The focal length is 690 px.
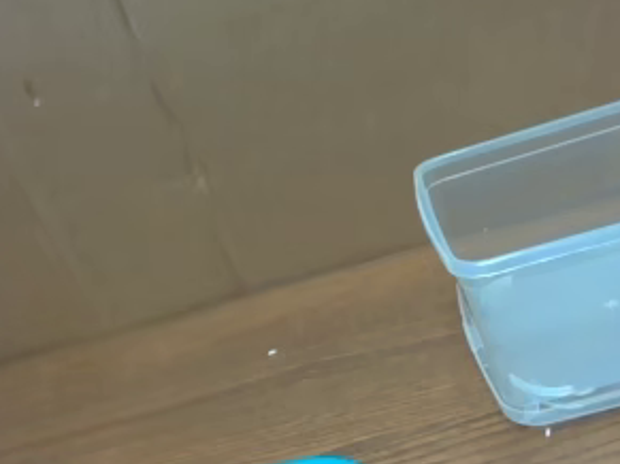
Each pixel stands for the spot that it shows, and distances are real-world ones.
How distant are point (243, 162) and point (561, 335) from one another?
0.347 m

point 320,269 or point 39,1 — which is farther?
point 320,269

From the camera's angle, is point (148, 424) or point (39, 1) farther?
point (39, 1)

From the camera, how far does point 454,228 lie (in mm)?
490

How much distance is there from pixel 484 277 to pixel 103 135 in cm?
40.1

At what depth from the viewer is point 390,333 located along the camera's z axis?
0.510 metres

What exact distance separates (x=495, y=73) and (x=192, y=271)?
0.324 meters

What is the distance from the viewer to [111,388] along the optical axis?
58.3cm

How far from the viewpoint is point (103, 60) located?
1.929 feet

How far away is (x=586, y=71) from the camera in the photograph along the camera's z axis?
568mm

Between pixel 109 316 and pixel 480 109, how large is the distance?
1.309 feet

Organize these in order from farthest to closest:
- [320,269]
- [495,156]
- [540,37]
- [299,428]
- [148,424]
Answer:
[320,269] > [540,37] > [148,424] > [495,156] > [299,428]

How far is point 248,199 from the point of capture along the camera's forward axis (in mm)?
628

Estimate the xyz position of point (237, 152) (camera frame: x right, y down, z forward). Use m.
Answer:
(-0.061, -0.068, 0.612)

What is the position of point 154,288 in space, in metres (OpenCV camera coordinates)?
(-0.147, 0.055, 0.668)

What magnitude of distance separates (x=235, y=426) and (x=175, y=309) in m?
0.232

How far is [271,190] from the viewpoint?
0.623 meters

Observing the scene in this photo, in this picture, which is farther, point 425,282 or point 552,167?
point 425,282

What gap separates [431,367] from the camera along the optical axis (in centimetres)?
45.2

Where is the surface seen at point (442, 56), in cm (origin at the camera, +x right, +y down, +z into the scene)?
(10.9, -14.3, 57.1)

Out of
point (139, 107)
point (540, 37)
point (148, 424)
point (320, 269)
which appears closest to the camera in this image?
point (148, 424)

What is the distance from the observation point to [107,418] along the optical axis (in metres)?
0.535

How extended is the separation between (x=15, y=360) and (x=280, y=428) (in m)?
0.383
